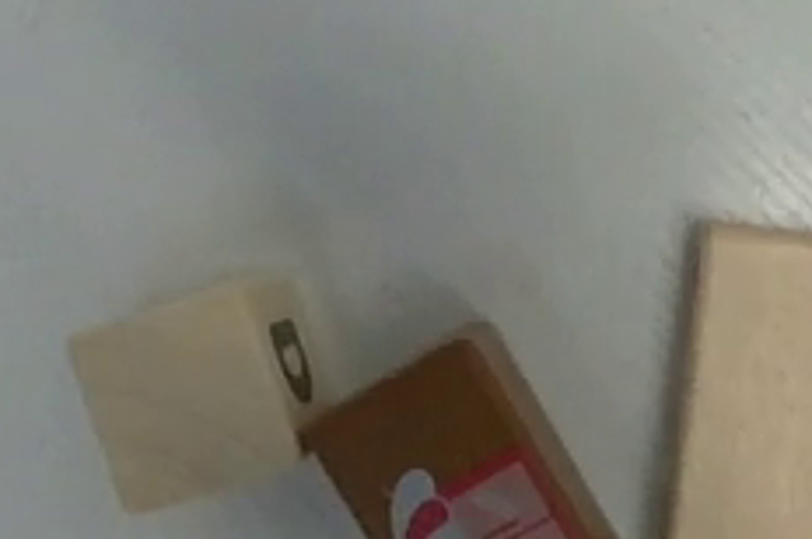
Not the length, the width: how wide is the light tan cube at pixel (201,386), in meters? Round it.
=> ~0.04 m.
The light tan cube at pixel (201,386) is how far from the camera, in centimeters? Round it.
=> ~21 cm.
